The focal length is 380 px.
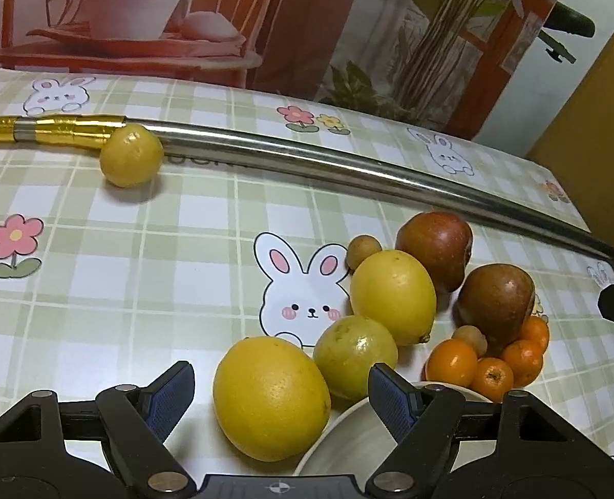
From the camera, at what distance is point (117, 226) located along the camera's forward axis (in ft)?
0.761

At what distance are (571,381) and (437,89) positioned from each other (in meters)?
0.575

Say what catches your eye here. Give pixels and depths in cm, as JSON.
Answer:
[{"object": "long metal rod", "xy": [339, 161], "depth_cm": 31.6}, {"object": "white bowl", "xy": [344, 440], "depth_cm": 17.6}, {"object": "lone small lemon", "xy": [131, 156], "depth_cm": 23.1}, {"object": "big yellow orange", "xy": [271, 397], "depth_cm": 14.8}, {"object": "yellow-green lemon", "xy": [355, 356], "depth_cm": 18.6}]

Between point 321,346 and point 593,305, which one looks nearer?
point 321,346

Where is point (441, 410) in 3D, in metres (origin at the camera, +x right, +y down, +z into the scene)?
(0.034, 0.040, 0.086)

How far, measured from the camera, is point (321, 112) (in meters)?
0.424

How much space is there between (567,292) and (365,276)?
1.036ft

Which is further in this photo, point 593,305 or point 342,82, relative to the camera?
point 342,82

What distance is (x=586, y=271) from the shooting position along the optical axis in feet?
1.396

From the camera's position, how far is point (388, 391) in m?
0.117

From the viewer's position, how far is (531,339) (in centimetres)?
26.0

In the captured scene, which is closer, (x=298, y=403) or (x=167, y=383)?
(x=167, y=383)

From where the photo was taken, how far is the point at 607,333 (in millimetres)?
360

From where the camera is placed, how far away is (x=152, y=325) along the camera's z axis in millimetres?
199

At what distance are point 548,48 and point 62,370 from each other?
3.746ft

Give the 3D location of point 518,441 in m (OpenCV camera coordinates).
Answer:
(0.046, 0.040, 0.065)

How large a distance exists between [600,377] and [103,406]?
17.58 inches

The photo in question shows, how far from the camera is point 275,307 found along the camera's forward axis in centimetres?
23.5
